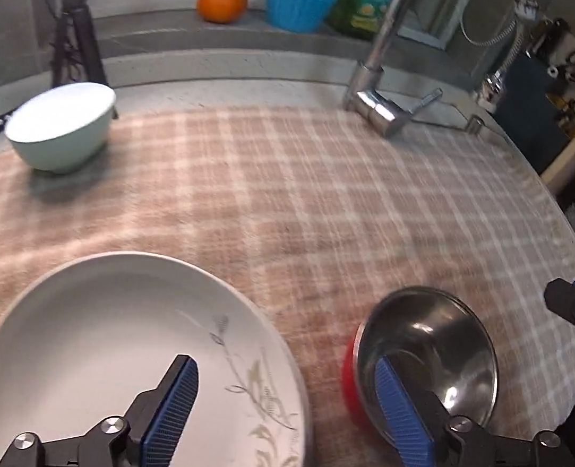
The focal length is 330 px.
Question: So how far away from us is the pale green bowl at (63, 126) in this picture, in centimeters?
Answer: 21.5 cm, roughly.

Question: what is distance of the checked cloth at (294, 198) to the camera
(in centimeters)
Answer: Around 29.4 cm.

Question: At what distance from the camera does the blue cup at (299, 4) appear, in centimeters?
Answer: It's about 39.3 cm away.

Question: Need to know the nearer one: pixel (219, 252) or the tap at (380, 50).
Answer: Pixel (219, 252), I think.

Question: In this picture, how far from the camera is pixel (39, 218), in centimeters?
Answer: Its depth is about 22.4 cm.

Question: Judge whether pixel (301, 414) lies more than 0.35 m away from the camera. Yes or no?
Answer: no

